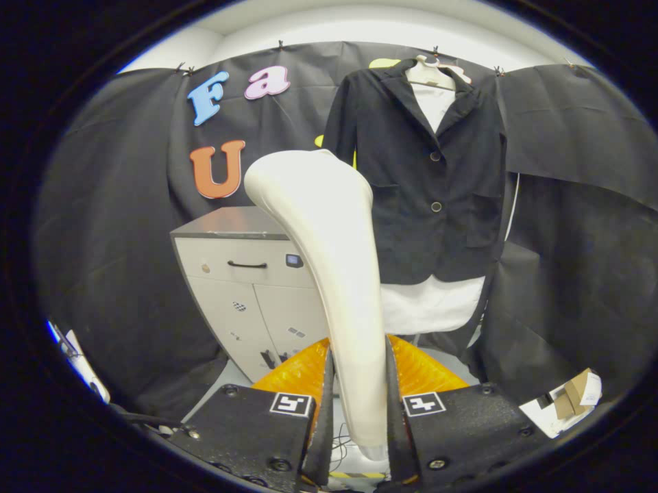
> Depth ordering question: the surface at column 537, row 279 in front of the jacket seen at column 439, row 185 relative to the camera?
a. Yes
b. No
b. No
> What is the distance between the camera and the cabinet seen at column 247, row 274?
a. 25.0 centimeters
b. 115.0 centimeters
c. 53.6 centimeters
c. 53.6 centimeters
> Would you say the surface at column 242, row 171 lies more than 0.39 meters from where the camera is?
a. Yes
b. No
a. Yes
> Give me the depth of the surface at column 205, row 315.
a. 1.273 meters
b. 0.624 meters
b. 0.624 meters
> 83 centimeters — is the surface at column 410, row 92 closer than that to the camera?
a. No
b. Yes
b. Yes
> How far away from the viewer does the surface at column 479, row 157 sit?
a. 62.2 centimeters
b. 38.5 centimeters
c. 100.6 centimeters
b. 38.5 centimeters
